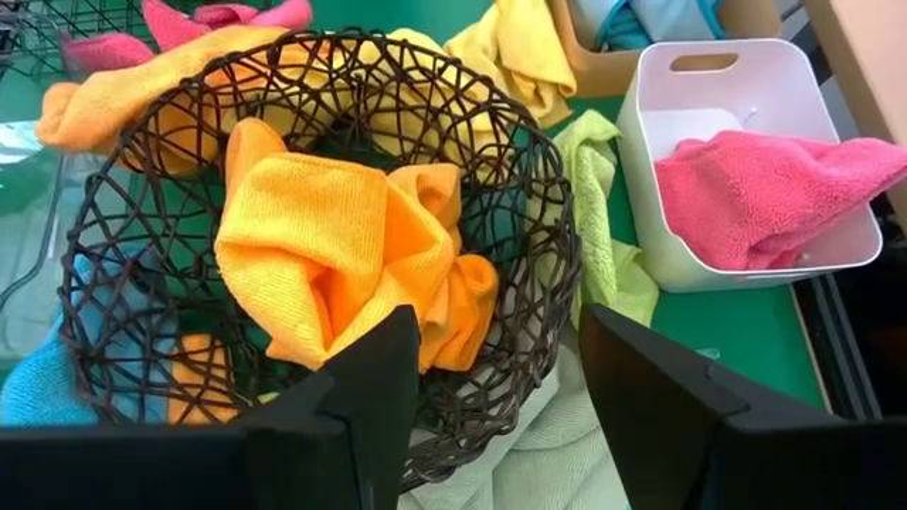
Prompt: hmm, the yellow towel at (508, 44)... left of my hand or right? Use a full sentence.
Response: With the gripper as reference, the yellow towel at (508, 44) sits to the right.

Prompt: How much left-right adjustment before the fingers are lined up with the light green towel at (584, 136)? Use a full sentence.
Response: The arm's lateral step to align the jaws with the light green towel at (584, 136) is 8.2 cm to the right.

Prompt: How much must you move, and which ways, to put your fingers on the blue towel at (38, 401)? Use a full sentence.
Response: The gripper-frame move from the fingertips to the blue towel at (38, 401) is 21.8 cm to the left, 9.4 cm down and 9.1 cm forward.

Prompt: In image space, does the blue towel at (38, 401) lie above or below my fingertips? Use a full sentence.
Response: In the image, the blue towel at (38, 401) is below the fingertips.

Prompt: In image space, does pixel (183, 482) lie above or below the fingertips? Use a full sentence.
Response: In the 2D image, pixel (183, 482) is below the fingertips.

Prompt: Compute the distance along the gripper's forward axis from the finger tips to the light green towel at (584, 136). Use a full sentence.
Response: Moving straight along its axis, the tool tip reaches the level of the light green towel at (584, 136) after 23.6 cm.

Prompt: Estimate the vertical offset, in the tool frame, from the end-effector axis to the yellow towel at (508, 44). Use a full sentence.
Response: For the arm to point straight at the yellow towel at (508, 44), its up/down shift in the gripper frame is 8.7 cm up.

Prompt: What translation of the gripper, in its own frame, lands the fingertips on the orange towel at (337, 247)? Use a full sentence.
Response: The TCP reaches the orange towel at (337, 247) after a tool-frame translation of 7.3 cm to the left, 2.8 cm down and 13.8 cm forward.

